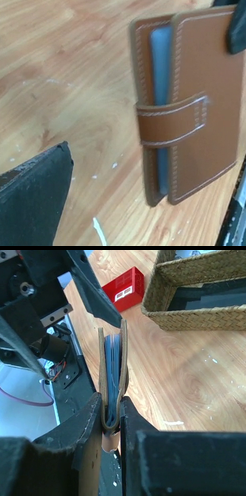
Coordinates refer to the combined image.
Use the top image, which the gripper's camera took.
Check: the small brown leather-look card holder at (193, 108) nearer than 200 mm to camera? Return a boolean. Answer: True
Check: the point at (235, 175) nearer than 700 mm to camera? Return a boolean. Answer: True
Check: the point at (196, 21) nearer than 230 mm to camera? Return a boolean. Answer: True
Check: the point at (158, 109) nearer than 400 mm to camera? Return a boolean. Answer: True
